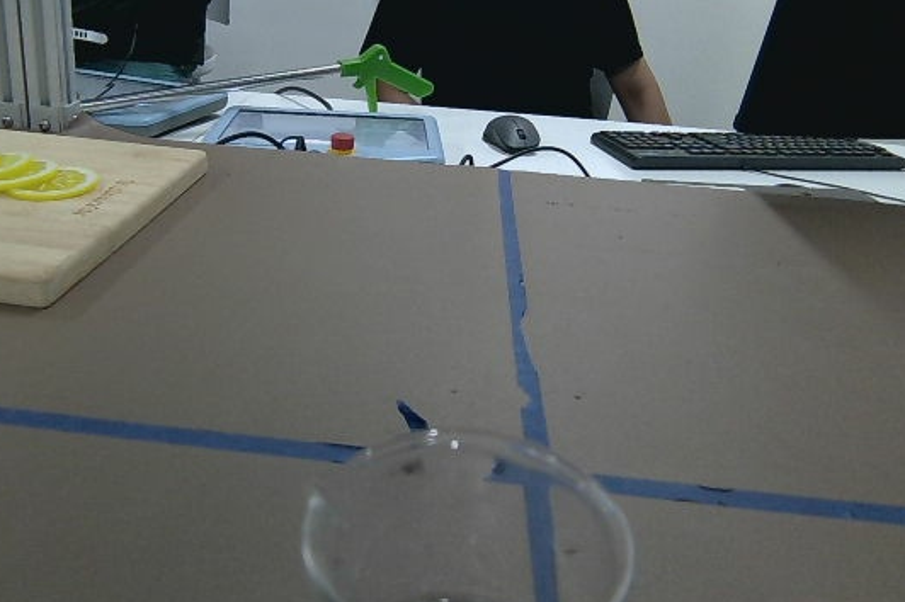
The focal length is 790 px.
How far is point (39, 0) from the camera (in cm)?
62.6
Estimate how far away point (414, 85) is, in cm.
122.2
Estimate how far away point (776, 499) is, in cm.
29.5
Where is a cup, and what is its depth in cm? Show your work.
Location: (444, 533)
Opposite edges: (303, 533), (628, 533)
Apparent size = 628 - 303 = 325 px
Actual size ≈ 10.0 cm
Distance from the camera = focal length × actual size / apparent size = 790 × 10.0 / 325 = 24.3 cm
